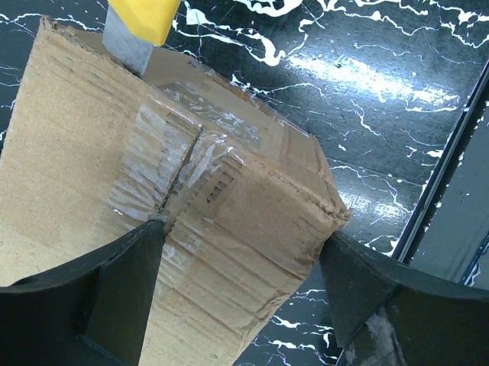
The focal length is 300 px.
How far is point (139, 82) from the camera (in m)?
0.12
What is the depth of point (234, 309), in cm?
14.8
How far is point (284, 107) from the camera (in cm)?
28.2
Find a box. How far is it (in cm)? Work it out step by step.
Pixel: (111, 150)
Edges: (11, 122), (298, 286)
Apparent size = √((298 − 11)² + (286 − 122)²) = 331 px
True size ≈ 14.6 cm
Distance from the camera = focal length × true size / apparent size = 300 × 14.6 / 331 = 13.2 cm
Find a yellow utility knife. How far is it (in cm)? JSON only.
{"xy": [138, 24], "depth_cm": 9.6}
